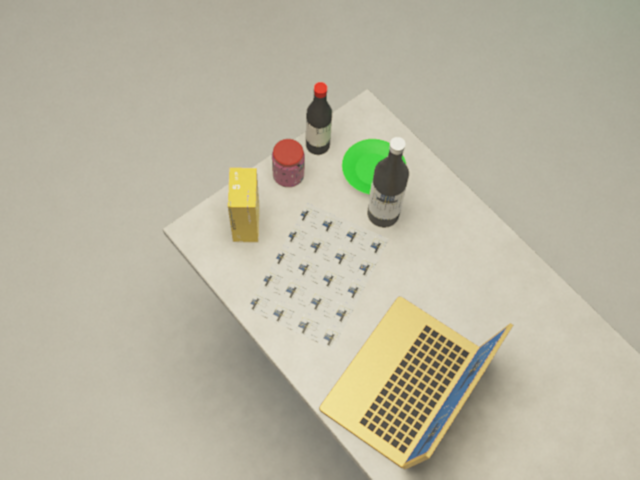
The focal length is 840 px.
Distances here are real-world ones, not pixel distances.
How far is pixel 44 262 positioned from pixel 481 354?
1.543 meters

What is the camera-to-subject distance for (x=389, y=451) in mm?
1704

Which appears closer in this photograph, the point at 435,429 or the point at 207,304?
the point at 435,429

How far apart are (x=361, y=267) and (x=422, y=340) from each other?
217 millimetres

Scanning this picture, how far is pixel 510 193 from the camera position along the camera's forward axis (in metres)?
2.818

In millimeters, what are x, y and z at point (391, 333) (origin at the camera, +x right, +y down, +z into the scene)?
(154, 202, 1814)

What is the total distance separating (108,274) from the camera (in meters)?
2.648

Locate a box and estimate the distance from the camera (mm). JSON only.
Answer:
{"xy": [243, 204], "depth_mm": 1759}

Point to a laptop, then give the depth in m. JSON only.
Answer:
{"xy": [408, 383], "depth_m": 1.766}

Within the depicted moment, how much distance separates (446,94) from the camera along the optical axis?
2986 millimetres

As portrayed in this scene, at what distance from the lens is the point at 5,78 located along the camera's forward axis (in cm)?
296.2

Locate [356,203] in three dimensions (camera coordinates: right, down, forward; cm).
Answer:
(8.5, -8.5, 196.4)

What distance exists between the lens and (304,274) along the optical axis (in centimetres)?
188.1

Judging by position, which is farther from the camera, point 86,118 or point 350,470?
point 86,118

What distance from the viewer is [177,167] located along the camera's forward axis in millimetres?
2824

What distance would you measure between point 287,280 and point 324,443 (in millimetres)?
758

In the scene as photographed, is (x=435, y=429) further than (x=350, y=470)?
No

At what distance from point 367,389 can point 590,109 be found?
167.9cm

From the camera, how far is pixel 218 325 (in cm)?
258.5
